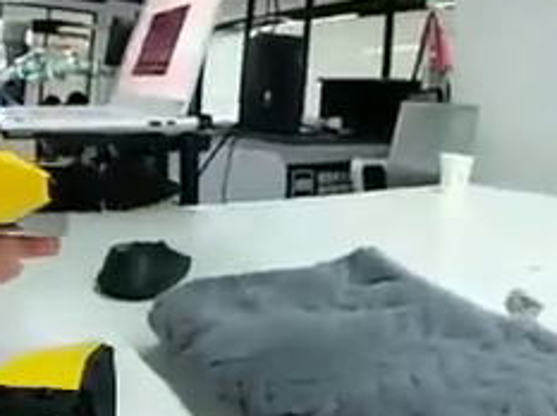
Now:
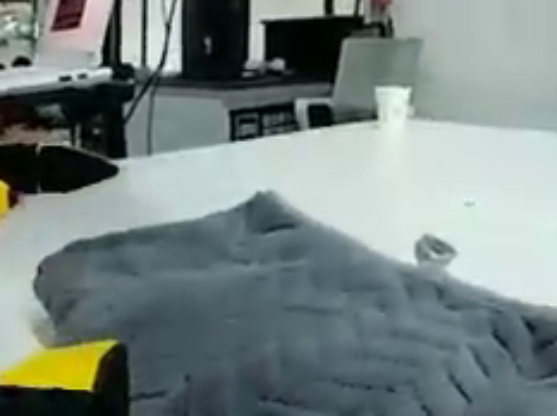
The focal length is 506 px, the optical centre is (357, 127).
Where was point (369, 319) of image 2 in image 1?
[477, 356]
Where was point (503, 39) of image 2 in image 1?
out of view
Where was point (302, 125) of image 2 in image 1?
[356, 185]
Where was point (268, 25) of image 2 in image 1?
[325, 82]
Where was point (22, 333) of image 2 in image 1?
[130, 357]
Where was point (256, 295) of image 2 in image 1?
[377, 334]
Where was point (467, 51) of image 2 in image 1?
[522, 120]
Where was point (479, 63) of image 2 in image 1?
[533, 132]
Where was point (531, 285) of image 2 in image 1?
out of view
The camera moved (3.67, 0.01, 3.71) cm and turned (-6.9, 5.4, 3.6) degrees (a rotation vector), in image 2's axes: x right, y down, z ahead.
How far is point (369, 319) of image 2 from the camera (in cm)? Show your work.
Match in image 1: (477, 356)
Lens distortion: too large to triangulate
Estimated depth ≈ 19.4 cm
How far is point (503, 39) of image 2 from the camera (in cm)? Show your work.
Match in image 1: out of view, so can't triangulate
Estimated depth ≈ 267.0 cm
